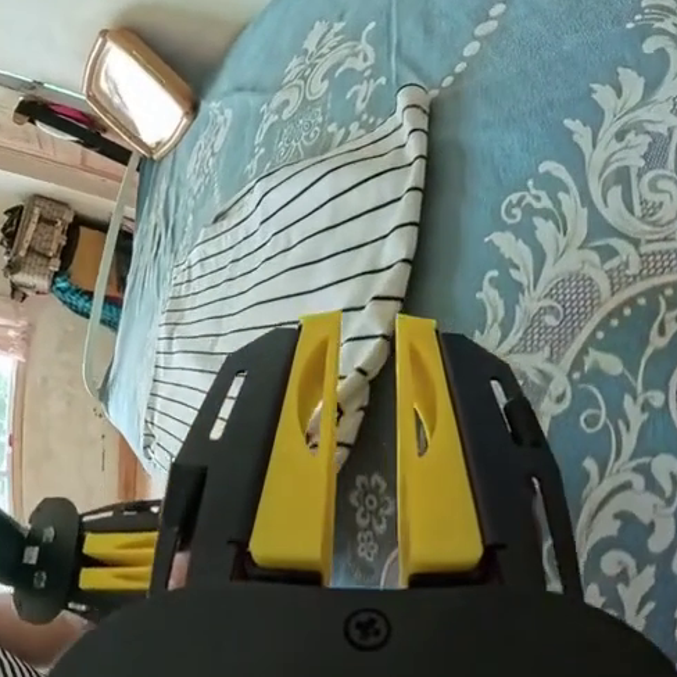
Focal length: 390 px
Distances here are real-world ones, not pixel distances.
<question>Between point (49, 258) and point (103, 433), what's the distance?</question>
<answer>Around 169.2 cm.</answer>
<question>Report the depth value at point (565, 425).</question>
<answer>Around 15.6 cm.</answer>
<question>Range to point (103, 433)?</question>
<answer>Around 306.9 cm.</answer>
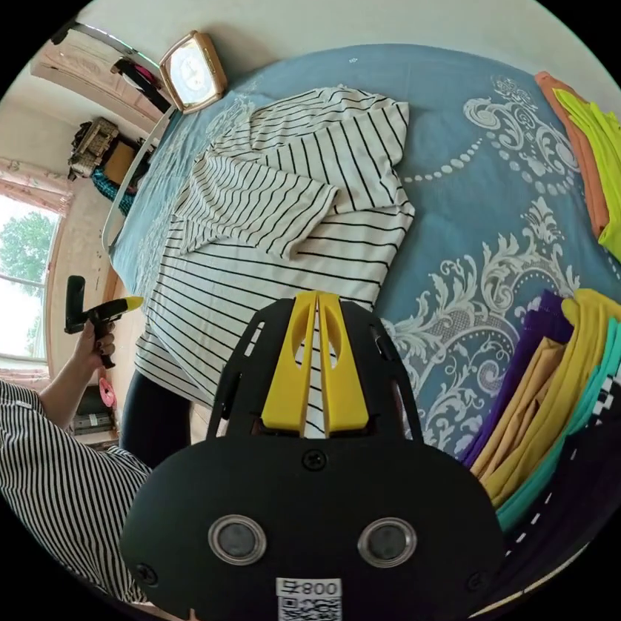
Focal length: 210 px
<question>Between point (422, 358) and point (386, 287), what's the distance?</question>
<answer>Around 9.3 cm.</answer>
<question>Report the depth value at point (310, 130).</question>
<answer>Around 31.0 cm.</answer>
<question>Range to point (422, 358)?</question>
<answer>Around 21.3 cm.</answer>
